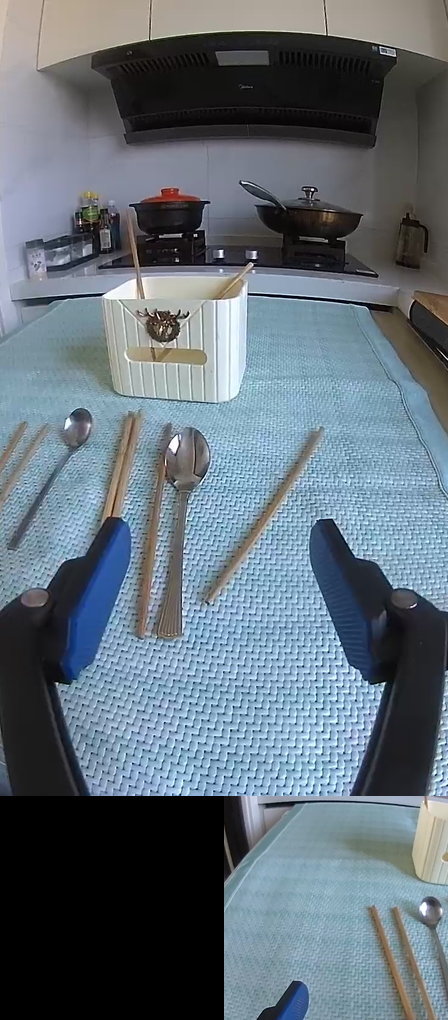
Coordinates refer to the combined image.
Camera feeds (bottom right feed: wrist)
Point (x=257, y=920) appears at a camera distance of 336 mm.
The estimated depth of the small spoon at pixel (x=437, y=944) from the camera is 281 mm.
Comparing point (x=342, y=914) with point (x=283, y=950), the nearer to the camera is point (x=283, y=950).
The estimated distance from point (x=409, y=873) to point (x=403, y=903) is 97 mm.
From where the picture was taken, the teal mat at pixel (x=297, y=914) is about 340 mm away.
